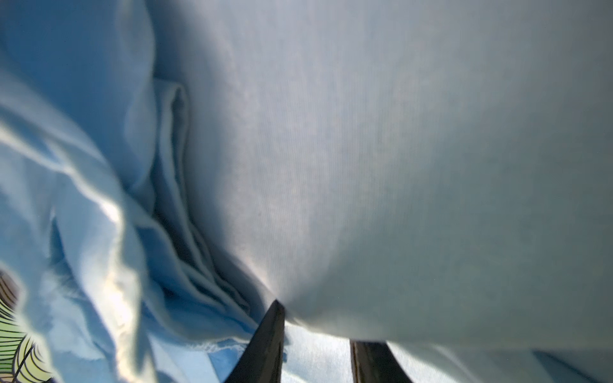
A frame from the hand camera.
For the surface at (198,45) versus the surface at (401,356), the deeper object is the surface at (401,356).
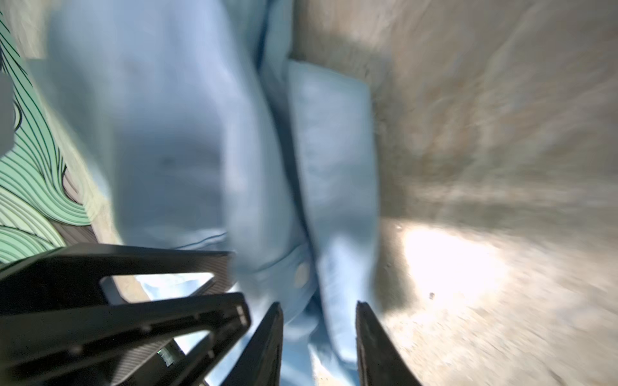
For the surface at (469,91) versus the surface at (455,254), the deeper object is the surface at (455,254).
